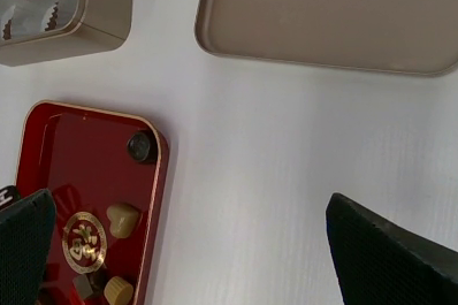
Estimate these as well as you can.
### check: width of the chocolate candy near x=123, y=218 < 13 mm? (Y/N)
N

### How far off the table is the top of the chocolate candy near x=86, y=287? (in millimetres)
~24 mm

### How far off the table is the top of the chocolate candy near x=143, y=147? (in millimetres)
~16 mm

